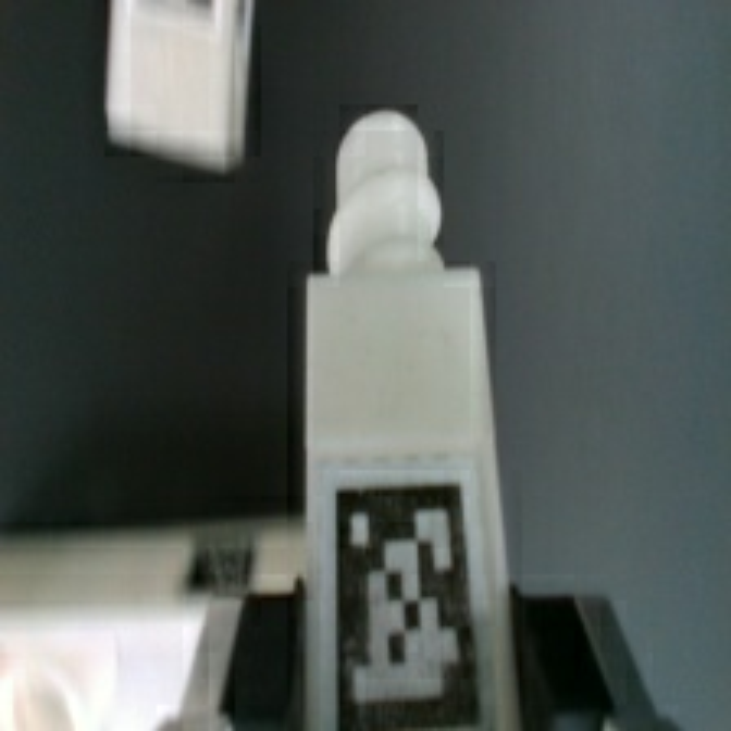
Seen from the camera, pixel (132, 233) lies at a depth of 16.7 centimeters.
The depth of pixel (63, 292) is 16.8 centimeters.
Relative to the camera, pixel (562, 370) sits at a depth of 18.9 centimeters.
